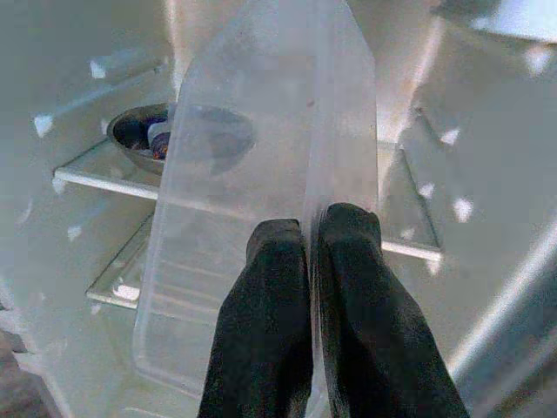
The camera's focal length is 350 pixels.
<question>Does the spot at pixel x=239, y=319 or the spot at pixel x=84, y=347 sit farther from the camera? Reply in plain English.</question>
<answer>That's the spot at pixel x=84, y=347.</answer>
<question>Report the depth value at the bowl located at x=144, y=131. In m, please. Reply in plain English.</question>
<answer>Somewhere near 0.39 meters.</answer>
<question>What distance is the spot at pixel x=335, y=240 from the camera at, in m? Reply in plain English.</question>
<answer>Close to 0.07 meters.</answer>
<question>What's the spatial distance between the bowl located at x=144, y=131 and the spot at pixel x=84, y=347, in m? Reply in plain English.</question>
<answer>Looks like 0.29 meters.</answer>
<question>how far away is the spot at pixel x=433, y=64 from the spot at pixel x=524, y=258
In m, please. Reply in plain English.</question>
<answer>Best guess: 0.31 meters.</answer>
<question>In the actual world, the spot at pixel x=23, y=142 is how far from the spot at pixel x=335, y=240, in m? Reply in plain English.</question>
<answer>About 0.33 meters apart.</answer>
